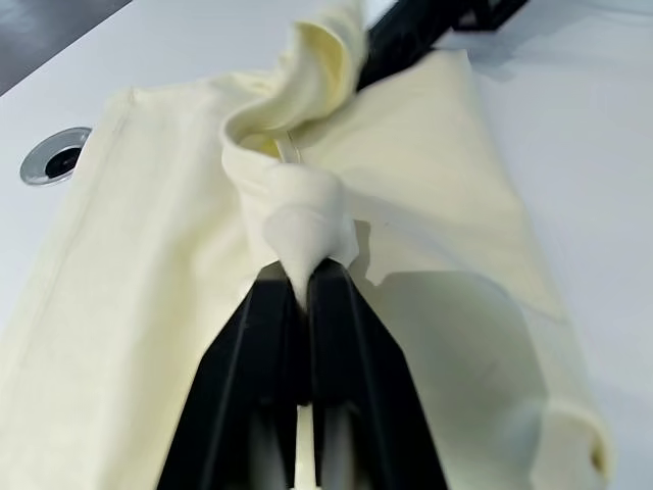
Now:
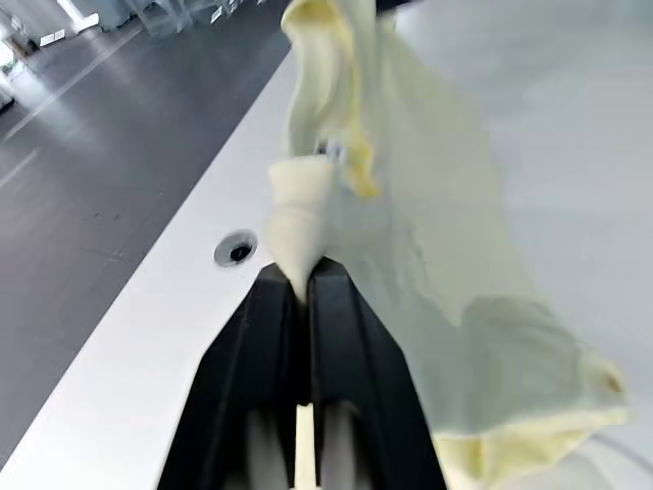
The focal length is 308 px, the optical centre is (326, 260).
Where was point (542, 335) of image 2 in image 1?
[510, 377]
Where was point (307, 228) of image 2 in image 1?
moved
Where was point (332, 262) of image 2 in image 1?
on the gripper
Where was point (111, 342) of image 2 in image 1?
out of view
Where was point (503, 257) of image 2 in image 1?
[467, 222]
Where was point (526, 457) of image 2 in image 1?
out of view
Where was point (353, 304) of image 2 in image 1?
on the gripper
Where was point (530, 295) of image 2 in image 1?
[500, 295]
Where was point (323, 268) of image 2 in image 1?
on the gripper
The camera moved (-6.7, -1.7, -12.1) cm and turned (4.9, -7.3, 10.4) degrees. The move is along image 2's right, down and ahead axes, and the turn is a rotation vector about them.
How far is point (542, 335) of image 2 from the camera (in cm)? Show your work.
In image 1: (510, 377)
Lens distortion: small
Corrected for the turn = (510, 377) rotated by (-4.9, 7.3, -10.4) degrees = (600, 377)
Disparity in x = 600 - 542 = 58 px
Pixels from centre = 600 - 326 = 274 px
Depth = (focal length * move right - pixels from centre * move ahead) / disparity = (308 * (-6.7) - 274 * (-12.1)) / 58 = (-2063.6 - (-3315.4)) / 58 = 1251.8 / 58 = 21.6 cm
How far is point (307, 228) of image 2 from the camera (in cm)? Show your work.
In image 1: it moved, so can't triangulate
Estimated depth ~ 8.6 cm
